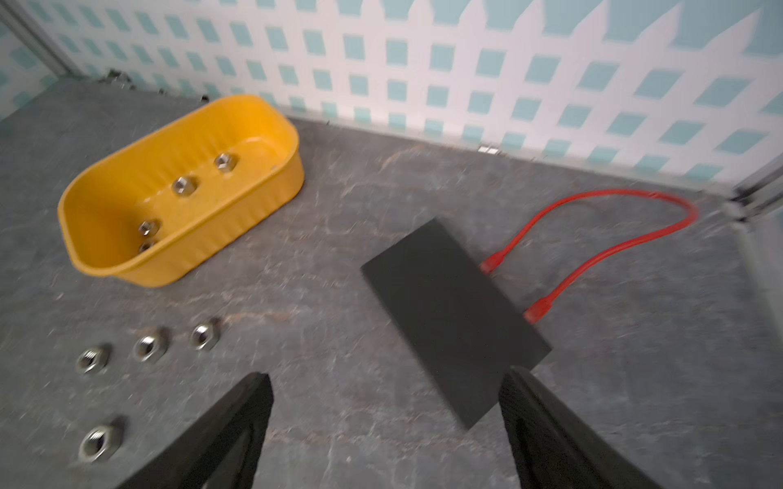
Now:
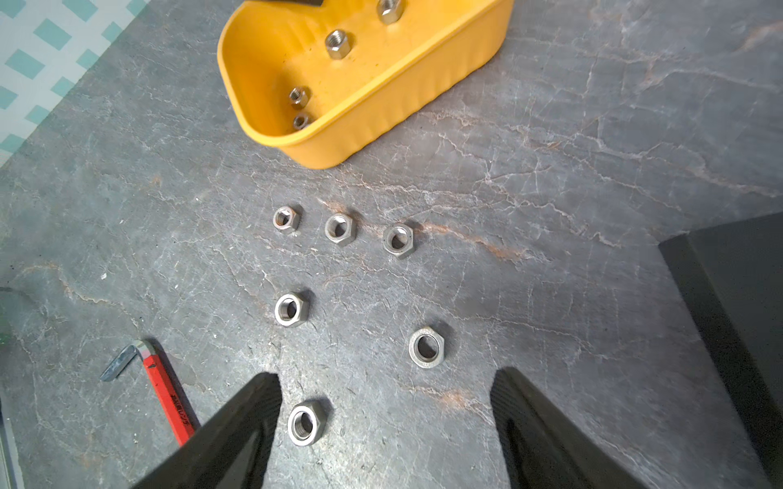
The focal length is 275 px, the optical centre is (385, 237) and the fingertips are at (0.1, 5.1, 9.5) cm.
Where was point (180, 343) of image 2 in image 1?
out of view
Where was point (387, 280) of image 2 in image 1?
[198, 372]
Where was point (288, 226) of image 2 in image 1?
[94, 366]
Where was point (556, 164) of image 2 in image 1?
[306, 248]
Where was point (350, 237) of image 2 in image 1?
[159, 351]
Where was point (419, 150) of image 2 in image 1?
[216, 264]
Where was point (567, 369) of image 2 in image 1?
[329, 375]
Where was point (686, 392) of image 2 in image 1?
[389, 355]
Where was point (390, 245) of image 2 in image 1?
[198, 343]
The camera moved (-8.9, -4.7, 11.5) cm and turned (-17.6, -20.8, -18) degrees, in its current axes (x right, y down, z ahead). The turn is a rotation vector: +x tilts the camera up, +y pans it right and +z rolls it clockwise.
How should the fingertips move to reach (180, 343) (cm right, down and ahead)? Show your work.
Match in image 1: out of view, so can't triangulate
Depth by eye ≈ 25.2 cm
Right of the camera ≈ -18.9 cm
Down from the camera ≈ 9.1 cm
From the fingertips = (right, down, depth) - fingertips = (-18.9, 9.1, 25.2) - (0.1, 5.1, 9.5) = (-19.0, 4.0, 15.7) cm
Between the fingers? no
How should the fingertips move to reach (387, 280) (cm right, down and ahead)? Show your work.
Match in image 1: (198, 372)
Lens distortion: small
Corrected for the turn = (198, 372) rotated by (17.6, 20.8, 18) degrees = (313, 231)
Shift in x = 313 - 387 = -74 px
Pixels from centre = 313 - 385 = -72 px
Depth = (focal length × move right - pixels from centre × move ahead) / shift = (275 × (-8.9) - (-72) × 11.5) / (-74) = (-2447.5 - (-828)) / (-74) = -1619.5 / (-74) = 21.9 cm
Right of the camera ≈ 0.2 cm
Down from the camera ≈ 3.2 cm
From the fingertips = (right, down, depth) - fingertips = (0.2, 3.2, 21.9) - (0.1, 5.1, 9.5) = (0.1, -1.9, 12.4) cm
Between the fingers? no
